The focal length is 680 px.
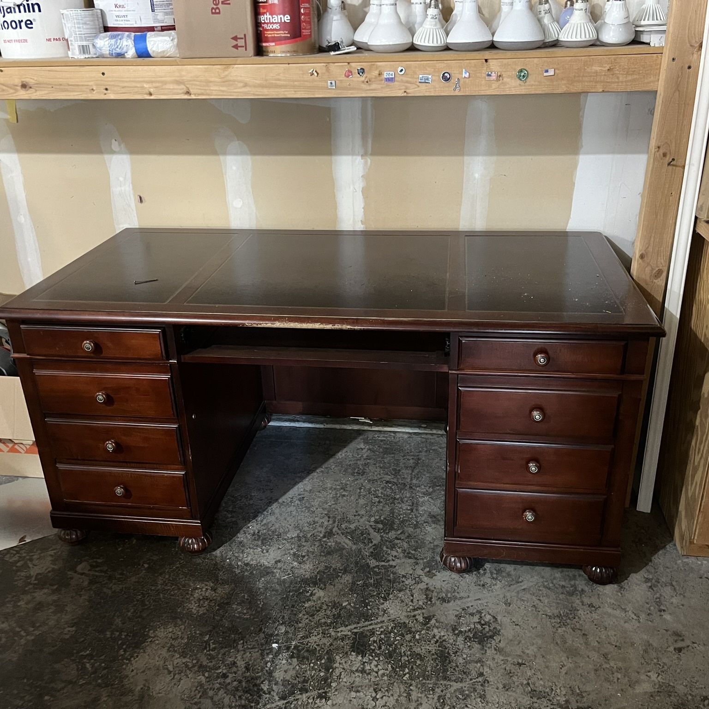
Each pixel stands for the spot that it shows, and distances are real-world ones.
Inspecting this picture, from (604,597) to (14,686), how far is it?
151 centimetres

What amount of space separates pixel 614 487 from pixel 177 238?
156 cm

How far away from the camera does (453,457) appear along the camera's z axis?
5.89 feet

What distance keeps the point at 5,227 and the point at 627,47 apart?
7.01 feet

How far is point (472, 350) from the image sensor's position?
1.64 meters

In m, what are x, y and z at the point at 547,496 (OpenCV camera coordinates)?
(0.51, 0.38, 1.80)

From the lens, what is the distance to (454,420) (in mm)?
1746

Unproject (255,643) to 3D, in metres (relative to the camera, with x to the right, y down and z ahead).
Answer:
(-0.25, 0.73, 1.72)

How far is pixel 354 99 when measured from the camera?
2135mm

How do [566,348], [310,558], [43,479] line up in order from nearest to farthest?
[566,348], [310,558], [43,479]

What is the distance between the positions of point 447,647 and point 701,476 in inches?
33.1

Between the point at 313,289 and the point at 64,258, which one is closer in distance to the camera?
the point at 313,289

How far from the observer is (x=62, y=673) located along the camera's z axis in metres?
1.65

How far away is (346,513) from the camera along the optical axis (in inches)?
86.0

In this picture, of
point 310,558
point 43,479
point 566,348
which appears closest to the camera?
point 566,348

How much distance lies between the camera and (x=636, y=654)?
5.46 ft

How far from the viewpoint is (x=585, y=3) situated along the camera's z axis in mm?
1747

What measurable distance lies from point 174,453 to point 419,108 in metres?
1.28

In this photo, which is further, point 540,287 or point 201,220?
point 201,220

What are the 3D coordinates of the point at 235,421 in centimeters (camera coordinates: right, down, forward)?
(-41, 23, 233)

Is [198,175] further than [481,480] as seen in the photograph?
Yes

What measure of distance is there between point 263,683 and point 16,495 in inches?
46.6

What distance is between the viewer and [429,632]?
1738 mm
